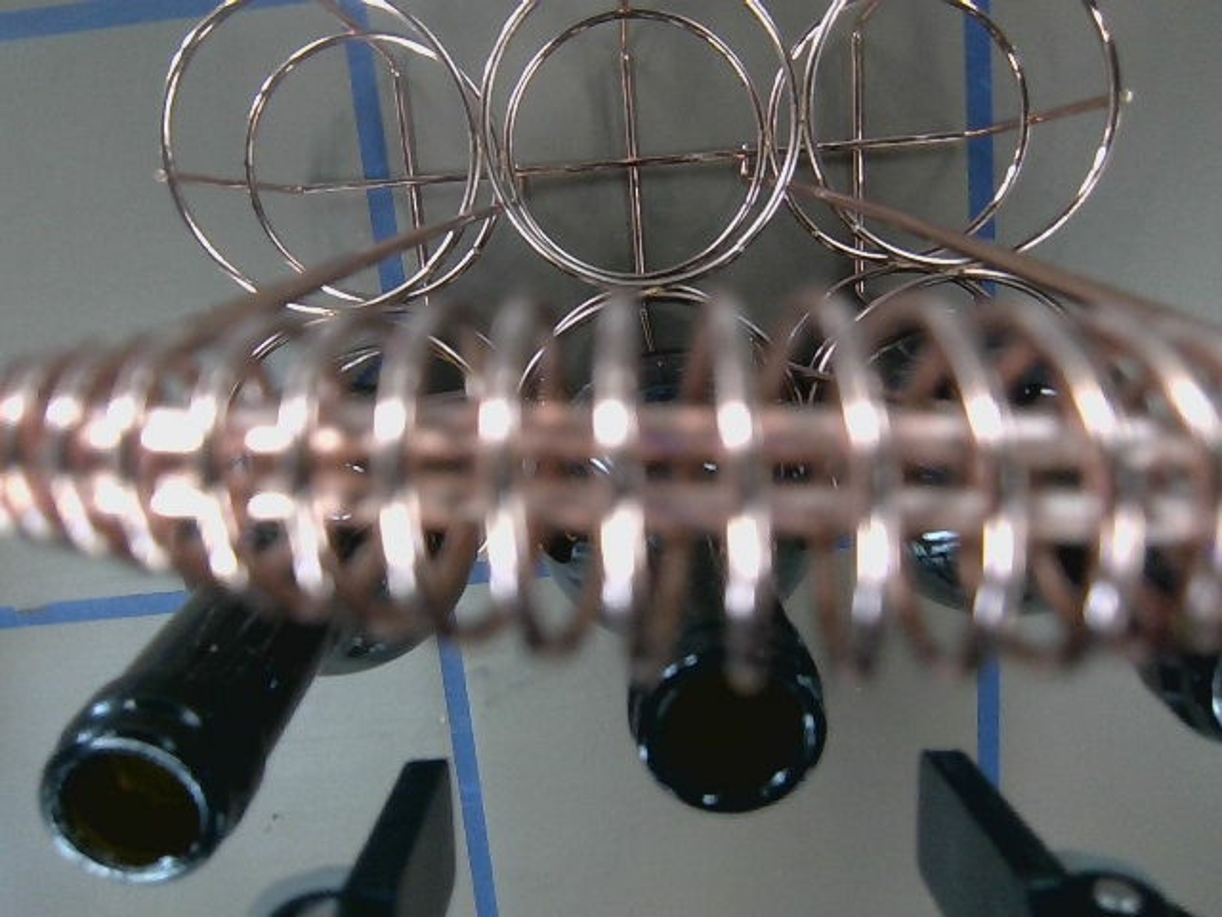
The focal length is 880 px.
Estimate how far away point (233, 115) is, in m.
0.340
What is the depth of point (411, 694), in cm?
39.3
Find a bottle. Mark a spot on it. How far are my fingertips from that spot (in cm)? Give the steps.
Where the fingertips would meet: at (682, 784), depth ≈ 16.0 cm
Bottle: at (155, 772), depth ≈ 12.4 cm
Ahead = object depth - fingertip depth = 12.4 - 16.0 = -3.6 cm
Right of the fingertips ≈ -7.6 cm
Down from the fingertips ≈ -1.5 cm
Distance = √(ahead² + right² + down²) = √((-3.6)² + (-7.6)² + (-1.5)²) = 8.5 cm
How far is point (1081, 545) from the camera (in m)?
0.149
